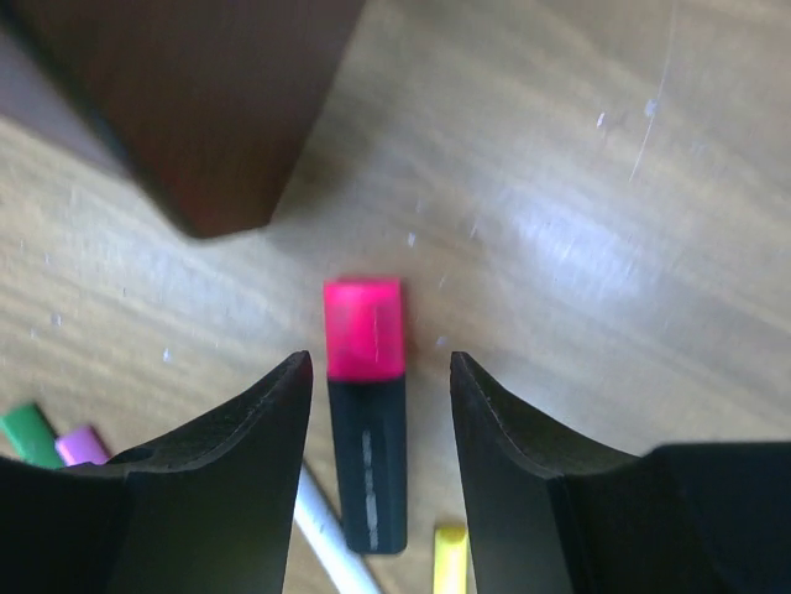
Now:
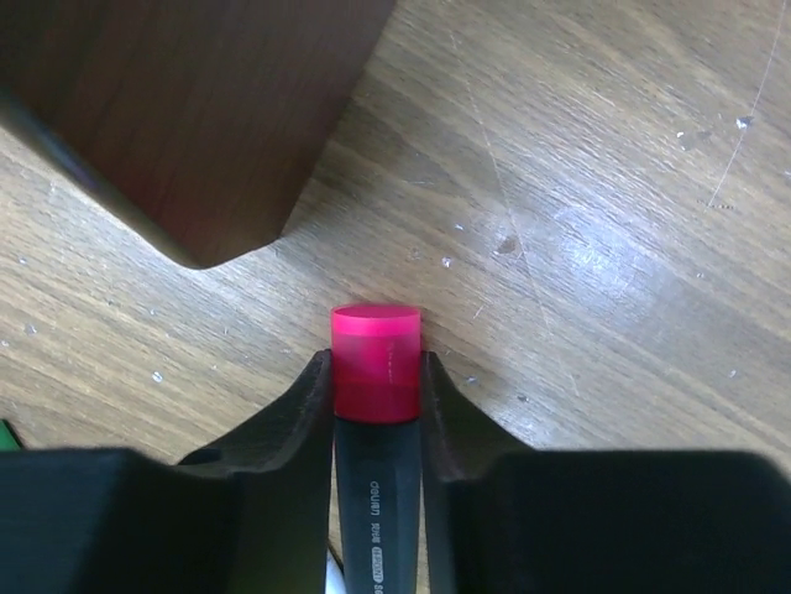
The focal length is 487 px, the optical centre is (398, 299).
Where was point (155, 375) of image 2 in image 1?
[164, 355]
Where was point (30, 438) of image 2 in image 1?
[56, 418]
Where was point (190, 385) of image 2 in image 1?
[196, 361]
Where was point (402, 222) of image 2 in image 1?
[372, 207]
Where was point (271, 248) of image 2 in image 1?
[262, 237]
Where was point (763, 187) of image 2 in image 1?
[674, 160]
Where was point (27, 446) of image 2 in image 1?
[54, 425]
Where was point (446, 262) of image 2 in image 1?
[412, 240]
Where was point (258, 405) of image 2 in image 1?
[256, 376]
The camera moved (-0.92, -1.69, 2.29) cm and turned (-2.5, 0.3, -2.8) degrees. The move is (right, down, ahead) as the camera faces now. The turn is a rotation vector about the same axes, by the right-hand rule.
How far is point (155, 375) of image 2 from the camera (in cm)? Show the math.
Same point in image 1: (164, 355)
Lens distortion: small
Without the rotation = (164, 355) rotated by (2.5, -0.3, 2.8) degrees = (160, 322)
Parallax in y = 322 - 375 = -53 px
Pixels from centre = 322 - 299 = 23 px
Depth = (focal length · move down - pixels from centre · move ahead) / parallax = (487 · (-1.69) - 23 · 2.29) / (-53) = (-823.03 - 52.67) / (-53) = -875.7 / (-53) = 16.5 cm
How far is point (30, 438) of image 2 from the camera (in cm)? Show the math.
Same point in image 1: (56, 418)
Lens distortion: small
Without the rotation = (56, 418) rotated by (2.5, -0.3, 2.8) degrees = (50, 379)
Parallax in y = 379 - 438 = -59 px
Pixels from centre = 379 - 299 = 80 px
Depth = (focal length · move down - pixels from centre · move ahead) / parallax = (487 · (-1.69) - 80 · 2.29) / (-59) = (-823.03 - 183.2) / (-59) = -1006.23 / (-59) = 17.1 cm
